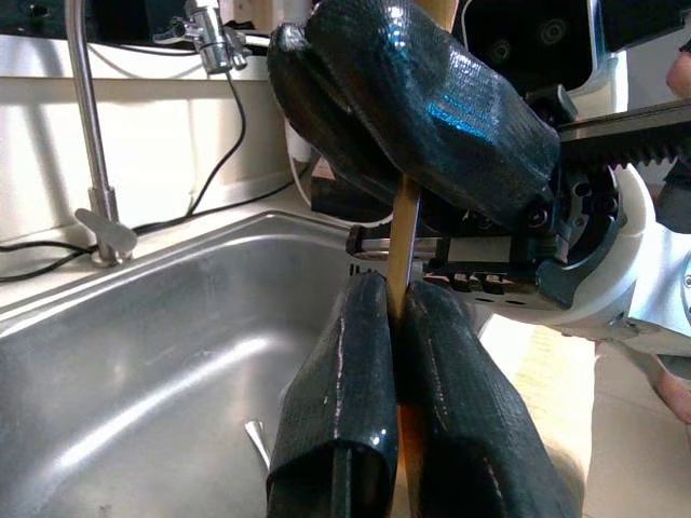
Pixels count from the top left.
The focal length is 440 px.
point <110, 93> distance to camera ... 50.7 centimetres
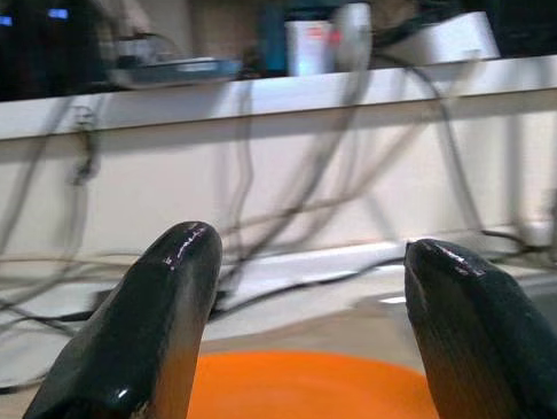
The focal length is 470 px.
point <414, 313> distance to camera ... 10.0 centimetres
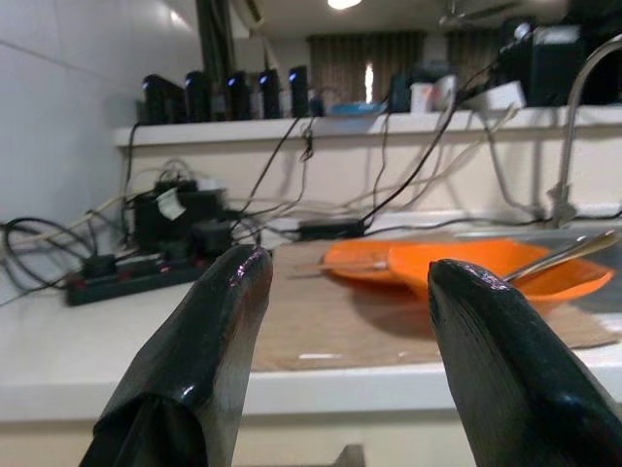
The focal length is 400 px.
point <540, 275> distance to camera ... 40.5 centimetres
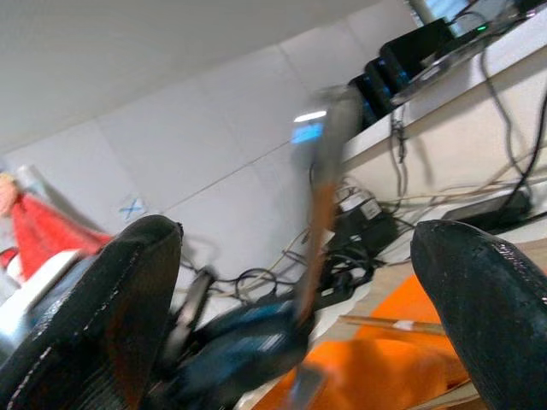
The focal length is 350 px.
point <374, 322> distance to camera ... 44.6 centimetres
